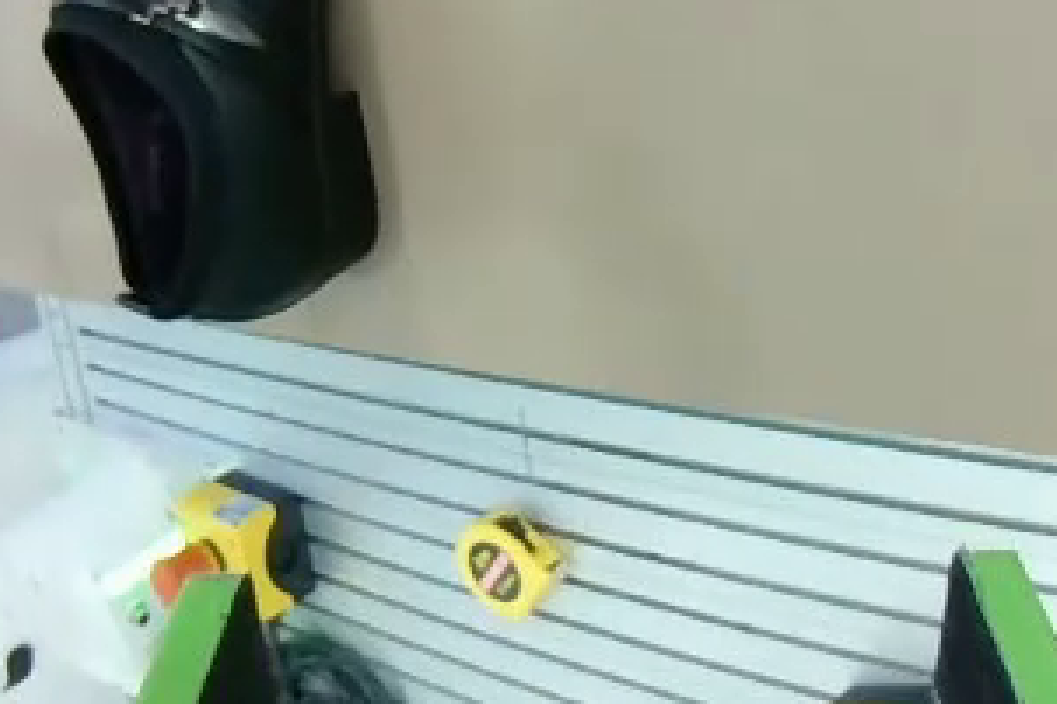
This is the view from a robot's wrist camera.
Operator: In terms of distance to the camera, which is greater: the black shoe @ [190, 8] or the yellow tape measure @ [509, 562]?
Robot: the yellow tape measure
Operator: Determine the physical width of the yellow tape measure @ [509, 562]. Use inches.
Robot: roughly 2.3 in
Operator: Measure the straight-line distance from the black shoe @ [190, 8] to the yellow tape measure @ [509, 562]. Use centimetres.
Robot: roughly 39.2 cm
